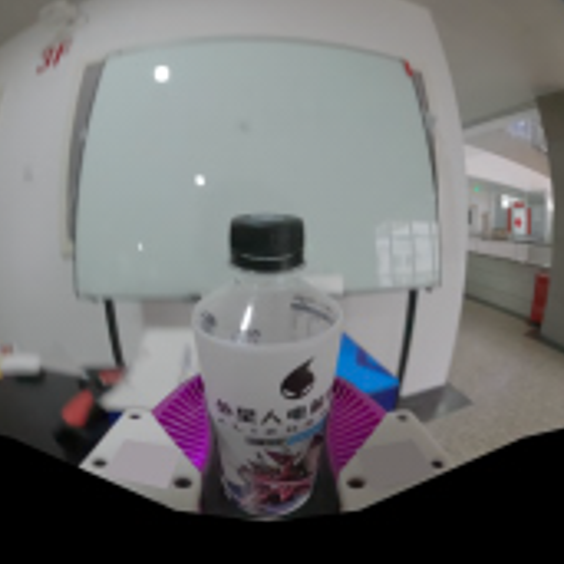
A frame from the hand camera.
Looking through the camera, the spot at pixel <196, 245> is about 31.0 inches away.
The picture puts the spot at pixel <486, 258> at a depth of 139.0 inches.
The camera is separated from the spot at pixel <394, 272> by 34.7 inches.
